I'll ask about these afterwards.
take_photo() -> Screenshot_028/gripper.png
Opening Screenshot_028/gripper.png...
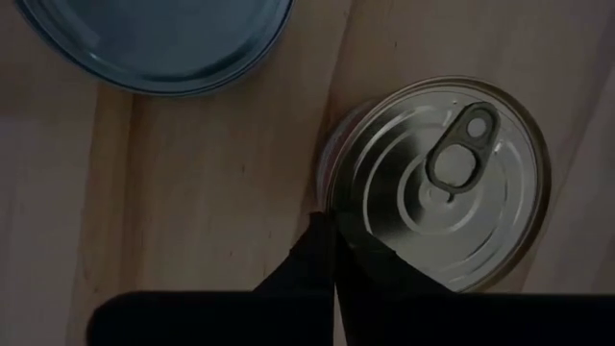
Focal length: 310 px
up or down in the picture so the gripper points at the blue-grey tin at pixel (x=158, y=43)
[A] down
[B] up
B
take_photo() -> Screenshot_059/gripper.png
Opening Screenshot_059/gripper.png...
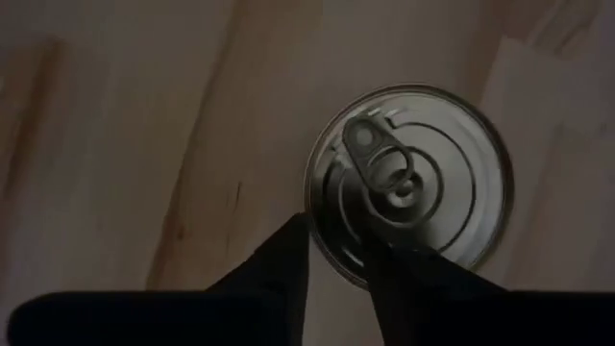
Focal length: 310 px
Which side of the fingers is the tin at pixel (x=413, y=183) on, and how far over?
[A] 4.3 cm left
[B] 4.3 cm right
B
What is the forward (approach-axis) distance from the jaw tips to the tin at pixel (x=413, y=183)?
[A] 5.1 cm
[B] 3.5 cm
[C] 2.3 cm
A
